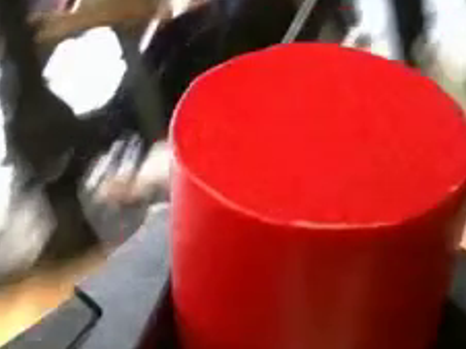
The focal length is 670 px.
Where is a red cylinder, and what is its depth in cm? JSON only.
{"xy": [326, 149], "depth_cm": 6.3}
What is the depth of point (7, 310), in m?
0.586
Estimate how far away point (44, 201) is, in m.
0.617
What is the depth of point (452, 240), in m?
0.064
